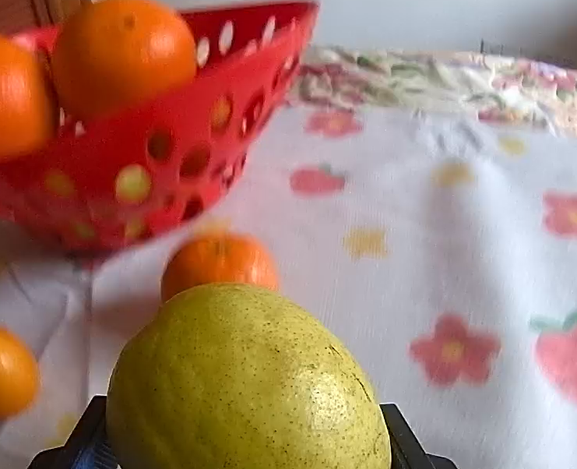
Based on this photo, what's the distance between point column 452, row 205 and point column 389, row 42 in inches? Roughly is fine. Answer in JSON.
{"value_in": 74}
Does this frame include the basket? Answer in JSON.
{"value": true}
Can you see a tangerine? Answer in JSON.
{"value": true}
Is point column 328, row 40 nearer to the point the photo was taken from than point column 107, row 160? Answer in JSON.
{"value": false}
